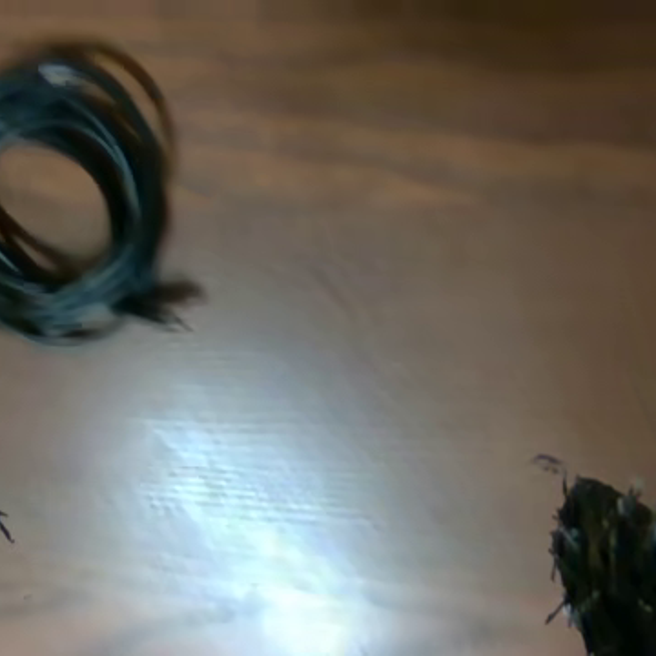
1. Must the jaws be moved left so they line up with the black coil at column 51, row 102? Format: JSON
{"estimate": true}
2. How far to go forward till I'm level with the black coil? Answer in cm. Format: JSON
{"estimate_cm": 17.9}
